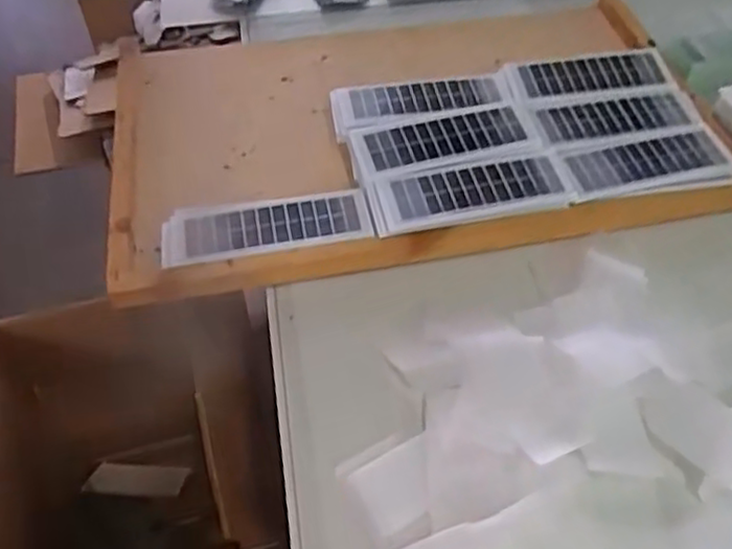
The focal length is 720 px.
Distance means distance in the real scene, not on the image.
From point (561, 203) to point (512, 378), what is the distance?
152 mm

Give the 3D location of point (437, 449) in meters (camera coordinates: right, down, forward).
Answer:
(0.043, 0.104, 0.437)

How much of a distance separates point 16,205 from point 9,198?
0.067 feet

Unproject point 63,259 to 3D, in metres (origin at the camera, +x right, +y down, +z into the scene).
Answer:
(-0.693, -0.036, 1.707)

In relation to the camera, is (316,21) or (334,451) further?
(316,21)

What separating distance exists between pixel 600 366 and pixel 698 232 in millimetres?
176

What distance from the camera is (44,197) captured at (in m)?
1.652

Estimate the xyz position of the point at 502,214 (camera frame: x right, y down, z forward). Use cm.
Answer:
(10.1, -4.4, 52.9)

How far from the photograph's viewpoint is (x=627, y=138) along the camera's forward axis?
57.8 centimetres

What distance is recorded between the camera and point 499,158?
1.811ft

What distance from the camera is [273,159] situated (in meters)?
0.628

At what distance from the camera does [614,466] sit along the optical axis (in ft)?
1.378

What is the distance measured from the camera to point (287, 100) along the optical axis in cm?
65.6

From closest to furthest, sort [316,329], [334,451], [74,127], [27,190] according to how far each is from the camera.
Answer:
1. [334,451]
2. [316,329]
3. [74,127]
4. [27,190]

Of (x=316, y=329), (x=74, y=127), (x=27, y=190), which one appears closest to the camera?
(x=316, y=329)

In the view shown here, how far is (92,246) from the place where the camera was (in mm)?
1693

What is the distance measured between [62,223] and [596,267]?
4.772 ft

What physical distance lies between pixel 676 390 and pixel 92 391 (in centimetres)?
68.5

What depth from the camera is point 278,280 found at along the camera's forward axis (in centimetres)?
51.6

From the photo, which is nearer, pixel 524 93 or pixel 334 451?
pixel 334 451

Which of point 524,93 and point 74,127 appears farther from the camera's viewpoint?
point 74,127

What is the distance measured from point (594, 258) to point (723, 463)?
155 millimetres

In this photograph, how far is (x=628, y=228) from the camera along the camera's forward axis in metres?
0.557
